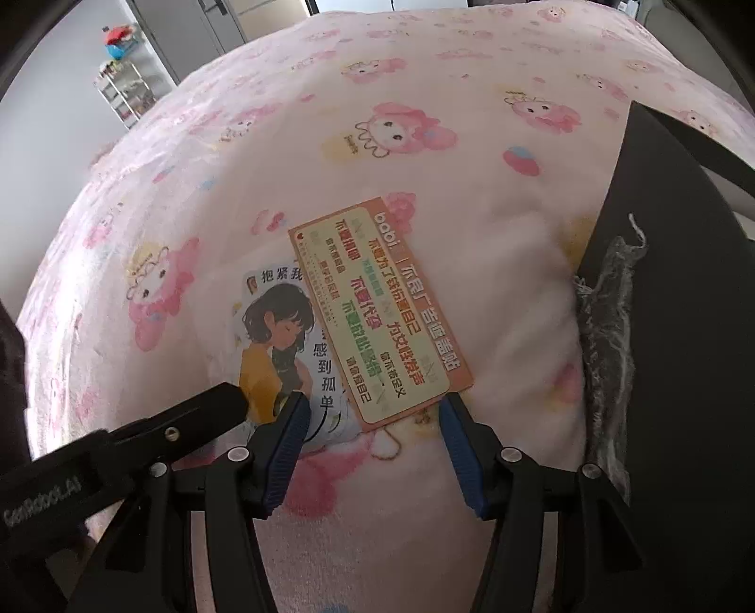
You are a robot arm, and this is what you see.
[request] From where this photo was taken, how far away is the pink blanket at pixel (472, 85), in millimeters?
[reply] Looks like 208 millimeters.
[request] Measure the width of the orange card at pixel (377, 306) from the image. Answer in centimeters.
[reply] 5.0 centimeters wide.
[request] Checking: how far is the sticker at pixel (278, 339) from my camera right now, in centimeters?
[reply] The camera is 13.0 centimeters from the sticker at pixel (278, 339).
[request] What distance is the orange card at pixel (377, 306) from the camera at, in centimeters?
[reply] The depth is 12.9 centimeters.
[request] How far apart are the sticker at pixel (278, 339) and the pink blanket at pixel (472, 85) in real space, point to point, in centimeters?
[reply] About 29.6 centimeters, straight-line.
